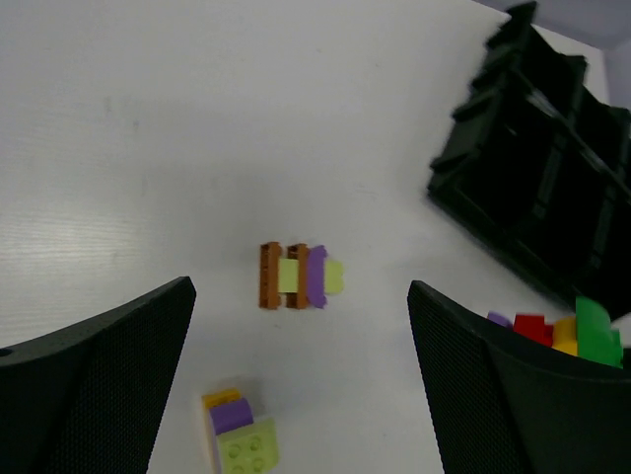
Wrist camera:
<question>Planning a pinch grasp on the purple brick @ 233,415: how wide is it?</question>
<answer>approximately 0.021 meters</answer>
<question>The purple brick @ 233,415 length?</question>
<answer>approximately 0.033 meters</answer>
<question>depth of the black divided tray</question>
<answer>approximately 0.507 meters</answer>
